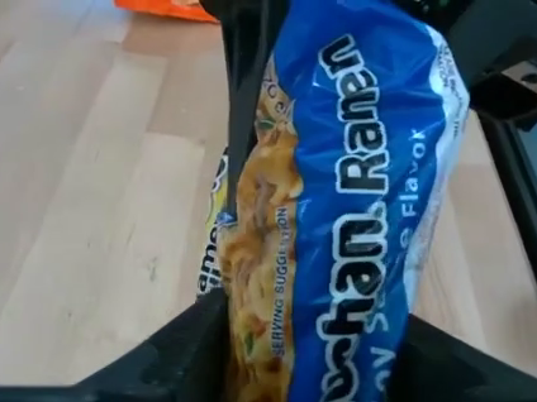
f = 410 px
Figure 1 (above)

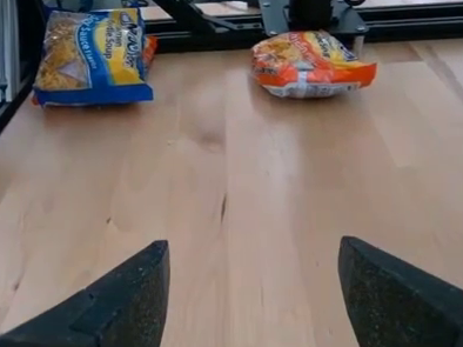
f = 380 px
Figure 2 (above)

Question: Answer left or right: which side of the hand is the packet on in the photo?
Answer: Right.

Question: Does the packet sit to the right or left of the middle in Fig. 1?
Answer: Right.

